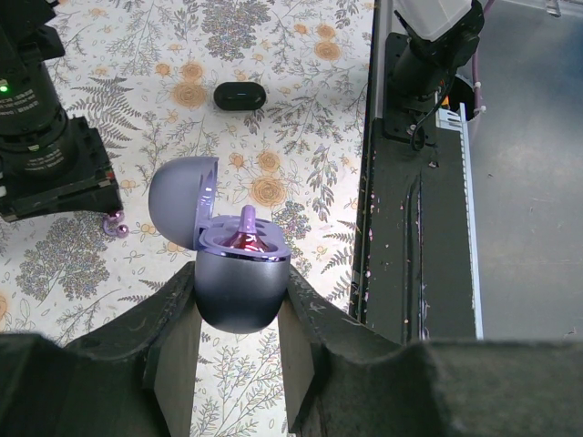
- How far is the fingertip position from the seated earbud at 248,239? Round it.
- 5 cm
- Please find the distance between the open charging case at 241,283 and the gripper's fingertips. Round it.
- 5 cm
